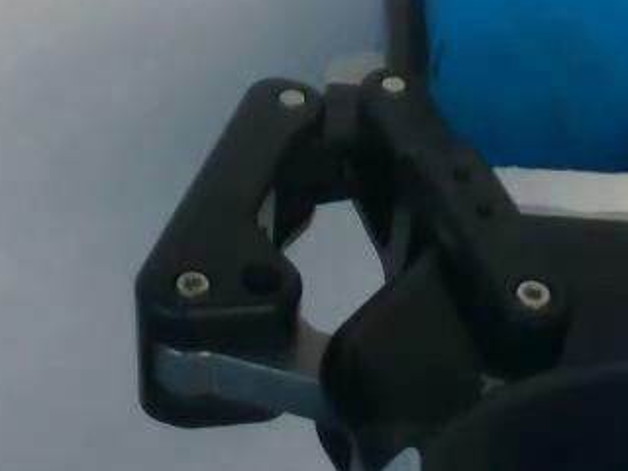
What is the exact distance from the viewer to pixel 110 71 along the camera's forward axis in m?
0.326

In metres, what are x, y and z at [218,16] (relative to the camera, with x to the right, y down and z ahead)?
(-0.025, -0.058, 0.317)

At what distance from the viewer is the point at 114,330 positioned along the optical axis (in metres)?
0.382

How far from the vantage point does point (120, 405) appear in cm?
40.2

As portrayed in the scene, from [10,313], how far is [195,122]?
0.091 meters

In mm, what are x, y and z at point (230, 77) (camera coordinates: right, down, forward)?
(-23, -44, 329)

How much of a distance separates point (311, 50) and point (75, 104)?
0.220ft

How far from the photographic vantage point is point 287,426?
41.1cm

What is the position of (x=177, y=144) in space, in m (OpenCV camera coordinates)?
(-0.039, -0.026, 0.341)

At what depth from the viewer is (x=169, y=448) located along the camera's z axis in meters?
0.415

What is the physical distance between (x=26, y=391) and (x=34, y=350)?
0.018 meters

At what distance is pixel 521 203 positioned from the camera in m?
0.356

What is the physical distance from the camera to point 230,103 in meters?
0.333

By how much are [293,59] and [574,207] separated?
98 mm

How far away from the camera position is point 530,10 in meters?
0.198

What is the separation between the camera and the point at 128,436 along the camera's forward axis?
0.411 meters
